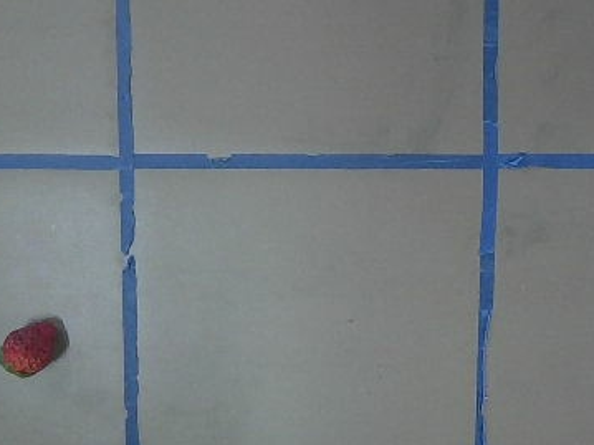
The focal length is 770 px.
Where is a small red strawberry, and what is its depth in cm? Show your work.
Location: (37, 344)
Edges: (23, 328), (43, 368)
Apparent size = √((43 − 23)² + (368 − 328)²) = 45 px
Real size ≈ 3.0 cm
Depth = focal length × real size / apparent size = 770 × 3.0 / 45 = 51.3 cm
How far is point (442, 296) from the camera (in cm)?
52.6
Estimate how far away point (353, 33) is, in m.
0.507
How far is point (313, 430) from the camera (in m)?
0.536
